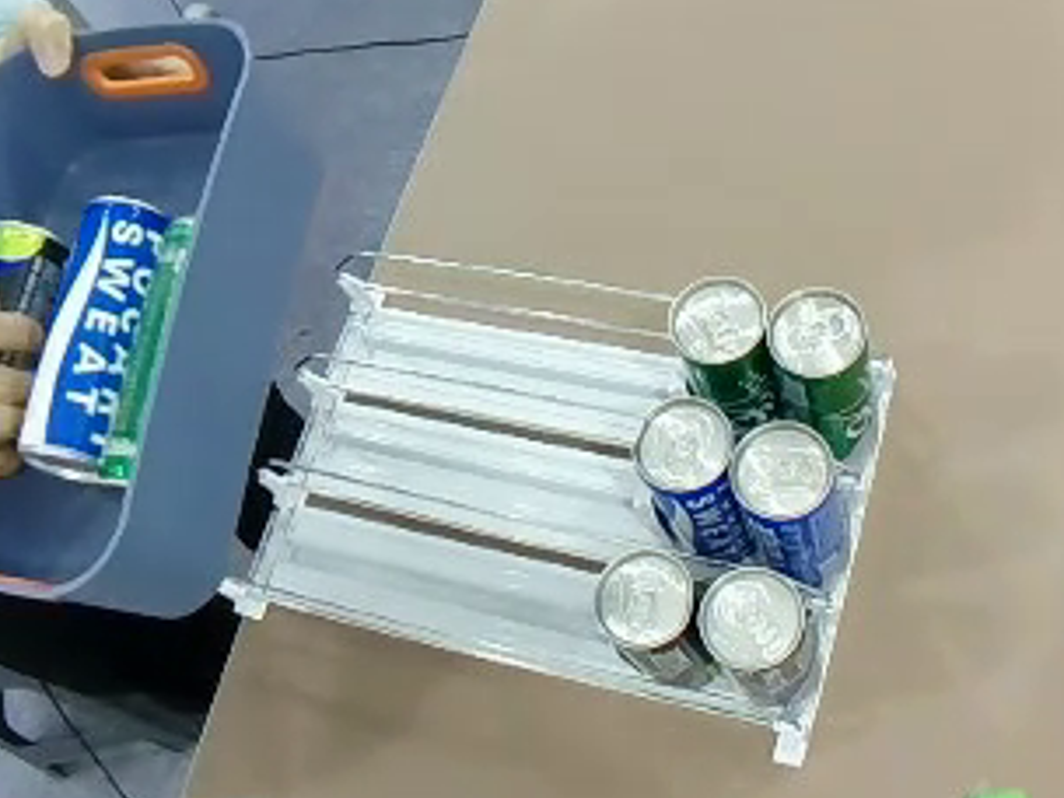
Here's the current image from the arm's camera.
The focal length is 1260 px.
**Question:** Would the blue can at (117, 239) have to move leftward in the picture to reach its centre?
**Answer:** no

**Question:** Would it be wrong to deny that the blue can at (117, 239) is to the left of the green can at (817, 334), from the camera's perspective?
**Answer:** yes

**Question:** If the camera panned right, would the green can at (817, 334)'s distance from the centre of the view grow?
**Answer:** no

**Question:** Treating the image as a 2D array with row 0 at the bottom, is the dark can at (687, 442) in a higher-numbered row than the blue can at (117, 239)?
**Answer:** no

